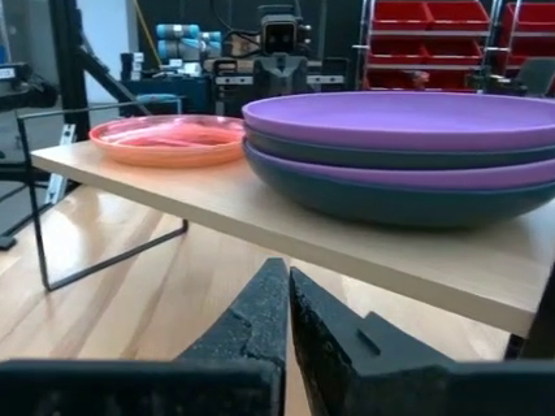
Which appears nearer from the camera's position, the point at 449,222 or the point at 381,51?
the point at 449,222

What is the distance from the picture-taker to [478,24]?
3.321 meters

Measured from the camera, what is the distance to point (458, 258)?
0.634 ft

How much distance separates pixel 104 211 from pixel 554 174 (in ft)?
1.679

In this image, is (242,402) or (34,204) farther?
(34,204)

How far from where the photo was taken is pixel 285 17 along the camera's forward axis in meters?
0.557

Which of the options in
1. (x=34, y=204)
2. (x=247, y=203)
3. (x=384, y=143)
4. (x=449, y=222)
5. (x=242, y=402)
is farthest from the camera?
(x=34, y=204)

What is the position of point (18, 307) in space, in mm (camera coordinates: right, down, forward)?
(-233, 90, 359)

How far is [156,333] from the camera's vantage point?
1.120 ft

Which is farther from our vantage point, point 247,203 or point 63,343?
point 63,343

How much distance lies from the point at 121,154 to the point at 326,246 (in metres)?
0.196

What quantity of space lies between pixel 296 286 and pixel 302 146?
0.124m

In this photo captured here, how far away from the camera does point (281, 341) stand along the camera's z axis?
66 millimetres

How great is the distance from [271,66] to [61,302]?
14.17 inches

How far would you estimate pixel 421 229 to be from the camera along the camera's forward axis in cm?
22.1

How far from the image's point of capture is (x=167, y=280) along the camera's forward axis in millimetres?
415

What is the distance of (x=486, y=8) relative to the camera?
339.3cm

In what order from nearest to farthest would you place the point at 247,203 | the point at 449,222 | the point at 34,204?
the point at 449,222
the point at 247,203
the point at 34,204

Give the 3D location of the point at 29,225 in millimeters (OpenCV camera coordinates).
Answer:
(-318, 23, 510)

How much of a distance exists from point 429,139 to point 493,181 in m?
0.035

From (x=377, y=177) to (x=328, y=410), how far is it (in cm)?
13.2

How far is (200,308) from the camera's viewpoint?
0.376m

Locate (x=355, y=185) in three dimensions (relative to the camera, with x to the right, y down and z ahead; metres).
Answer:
(0.035, -0.010, 0.196)
